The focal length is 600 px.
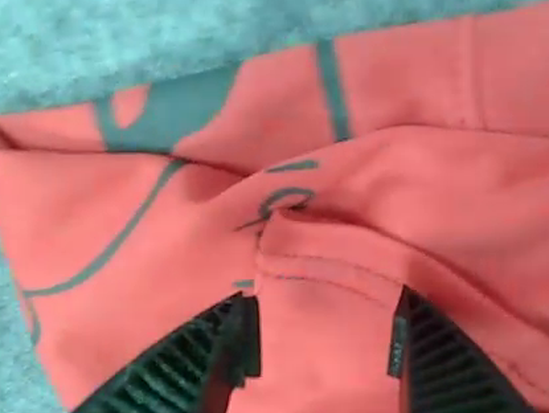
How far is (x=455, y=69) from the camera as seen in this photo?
0.119 meters

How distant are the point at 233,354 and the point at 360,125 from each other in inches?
2.09

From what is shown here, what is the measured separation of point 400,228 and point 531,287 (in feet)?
0.106

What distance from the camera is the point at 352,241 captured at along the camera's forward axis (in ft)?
0.429

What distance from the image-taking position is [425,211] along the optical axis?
0.126 metres

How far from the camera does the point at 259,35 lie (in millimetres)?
130

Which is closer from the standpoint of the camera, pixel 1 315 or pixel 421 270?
pixel 421 270

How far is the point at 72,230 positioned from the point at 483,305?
0.092 metres

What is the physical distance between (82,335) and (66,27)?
7.1cm

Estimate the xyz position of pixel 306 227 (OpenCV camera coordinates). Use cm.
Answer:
(0.7, 0.5, 13.1)

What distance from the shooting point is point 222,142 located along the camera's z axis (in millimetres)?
131

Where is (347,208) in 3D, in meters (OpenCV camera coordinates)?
(0.016, 0.000, 0.130)

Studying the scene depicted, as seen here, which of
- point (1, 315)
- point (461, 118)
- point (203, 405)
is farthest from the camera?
point (1, 315)

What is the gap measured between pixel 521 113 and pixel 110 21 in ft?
0.288

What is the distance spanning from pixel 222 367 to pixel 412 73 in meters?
0.068

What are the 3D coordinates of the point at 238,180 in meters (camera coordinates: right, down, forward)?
(-0.008, -0.006, 0.131)

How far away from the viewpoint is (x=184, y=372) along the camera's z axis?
103 millimetres

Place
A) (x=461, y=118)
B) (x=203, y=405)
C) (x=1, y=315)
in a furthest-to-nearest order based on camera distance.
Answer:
(x=1, y=315) > (x=461, y=118) > (x=203, y=405)

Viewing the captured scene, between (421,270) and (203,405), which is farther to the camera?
(421,270)

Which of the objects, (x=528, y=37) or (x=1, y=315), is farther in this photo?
(x=1, y=315)

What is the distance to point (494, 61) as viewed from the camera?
0.383 ft

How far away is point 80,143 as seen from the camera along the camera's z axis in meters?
0.134

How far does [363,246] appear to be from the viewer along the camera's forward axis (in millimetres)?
131
